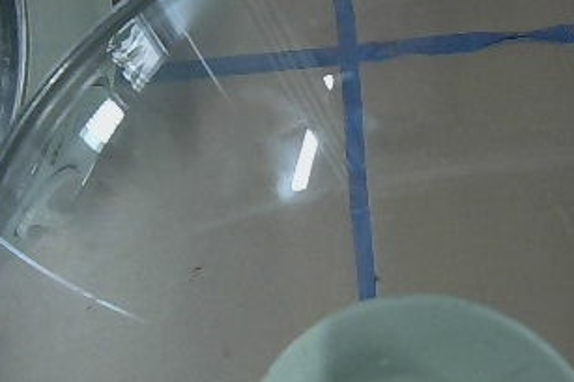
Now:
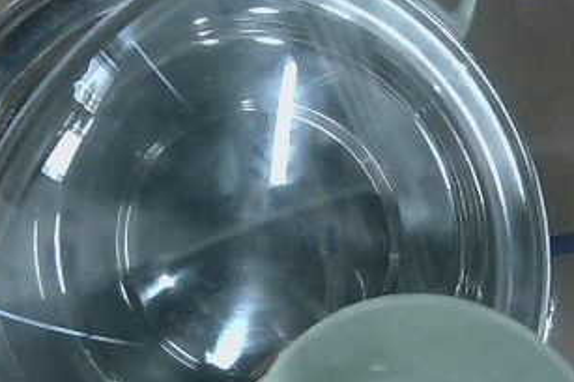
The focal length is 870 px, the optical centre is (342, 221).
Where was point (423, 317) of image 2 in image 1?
moved
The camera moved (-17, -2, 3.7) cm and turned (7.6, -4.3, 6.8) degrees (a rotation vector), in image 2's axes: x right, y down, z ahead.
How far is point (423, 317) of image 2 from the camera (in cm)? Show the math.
Same point in image 1: it moved, so can't triangulate
Depth: about 17.3 cm
